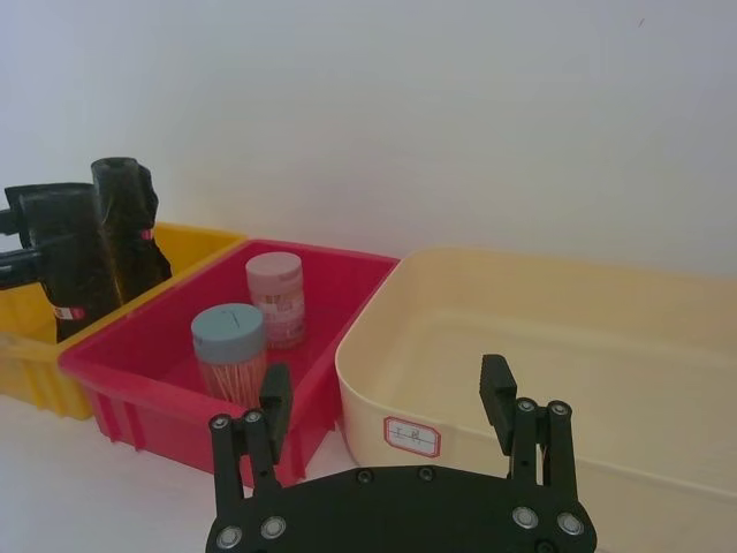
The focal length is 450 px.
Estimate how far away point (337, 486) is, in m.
0.110
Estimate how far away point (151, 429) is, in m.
0.299
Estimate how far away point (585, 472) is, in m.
0.218
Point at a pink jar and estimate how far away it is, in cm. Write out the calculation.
Location: (272, 273)
Edge pixels: (272, 252), (282, 348)
Apparent span = √((282 − 272)² + (348 − 252)²) = 97 px
Actual span ≈ 8.9 cm
Depth = focal length × actual span / apparent span = 450 × 8.9 / 97 = 41.3 cm
